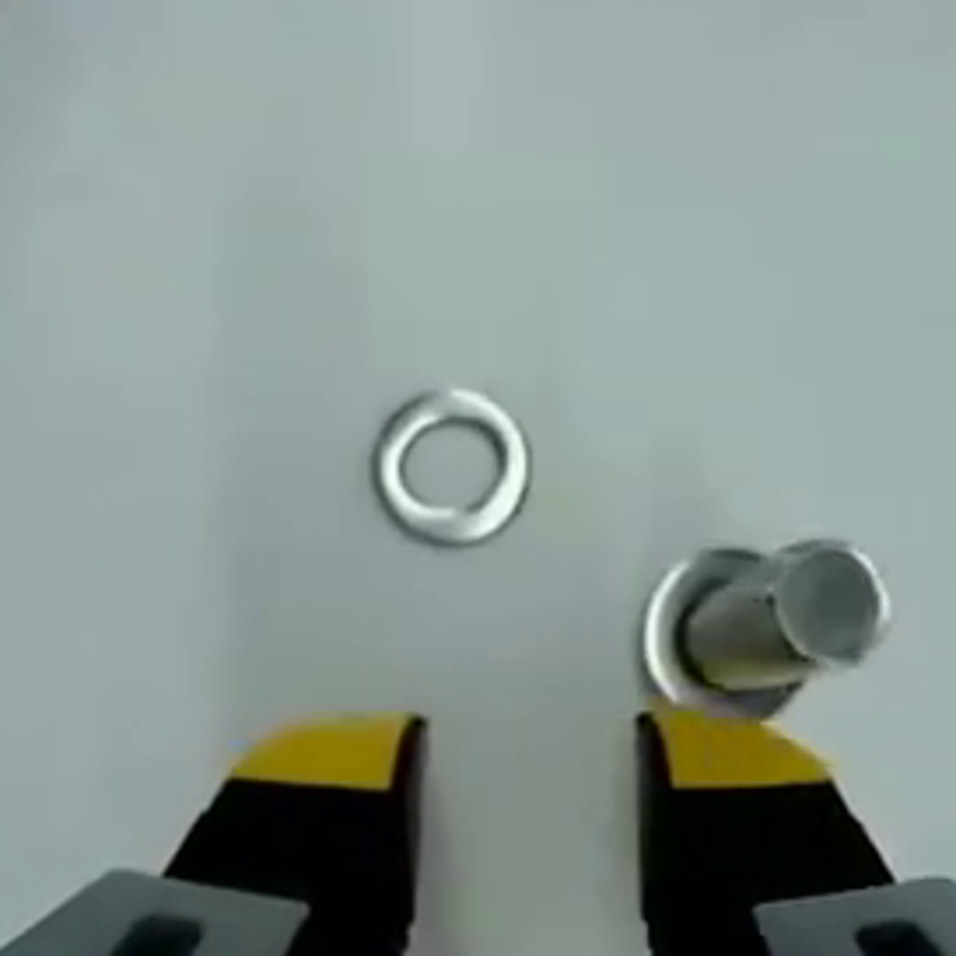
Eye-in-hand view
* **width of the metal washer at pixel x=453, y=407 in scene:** 3.5 centimetres
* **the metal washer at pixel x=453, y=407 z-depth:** 17.3 centimetres
